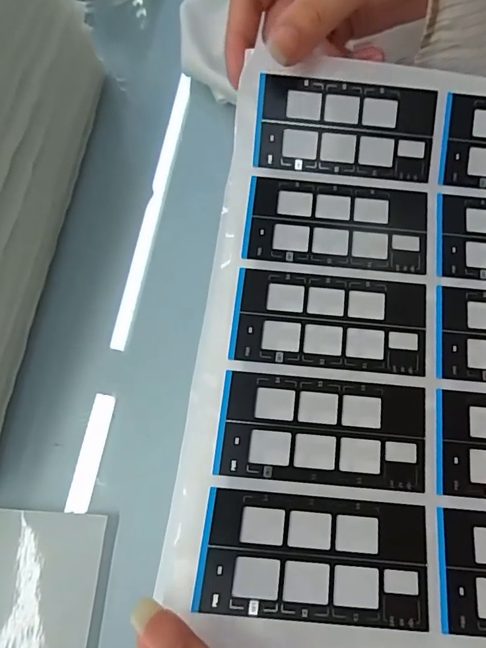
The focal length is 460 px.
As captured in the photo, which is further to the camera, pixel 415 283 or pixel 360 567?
pixel 415 283

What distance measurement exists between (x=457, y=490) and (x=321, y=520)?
60mm

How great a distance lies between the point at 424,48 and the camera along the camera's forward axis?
241mm

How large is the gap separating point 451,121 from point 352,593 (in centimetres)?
22.6

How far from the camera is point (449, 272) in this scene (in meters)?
0.218

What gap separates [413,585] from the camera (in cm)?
16.9

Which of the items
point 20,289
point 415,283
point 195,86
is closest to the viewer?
point 415,283

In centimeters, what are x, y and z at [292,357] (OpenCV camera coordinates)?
(2.5, 1.7, 21.1)

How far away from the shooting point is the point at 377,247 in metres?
0.228

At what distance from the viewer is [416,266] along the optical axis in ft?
0.723

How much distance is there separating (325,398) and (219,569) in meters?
0.081

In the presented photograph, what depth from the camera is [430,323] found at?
210 mm

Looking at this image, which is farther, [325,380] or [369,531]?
[325,380]

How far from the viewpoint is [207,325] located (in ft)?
0.766

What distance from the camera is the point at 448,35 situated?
23.6 cm

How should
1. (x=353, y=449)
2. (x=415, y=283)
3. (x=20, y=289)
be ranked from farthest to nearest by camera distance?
(x=20, y=289) > (x=415, y=283) > (x=353, y=449)

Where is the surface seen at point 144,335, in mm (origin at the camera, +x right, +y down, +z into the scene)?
(-72, 12, 375)

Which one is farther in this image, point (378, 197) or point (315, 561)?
point (378, 197)

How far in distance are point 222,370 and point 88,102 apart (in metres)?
0.201

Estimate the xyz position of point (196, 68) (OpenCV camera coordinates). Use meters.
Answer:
(-0.025, -0.156, 0.304)

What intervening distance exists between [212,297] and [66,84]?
15.8cm

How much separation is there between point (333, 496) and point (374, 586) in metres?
0.037

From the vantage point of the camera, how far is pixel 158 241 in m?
0.377
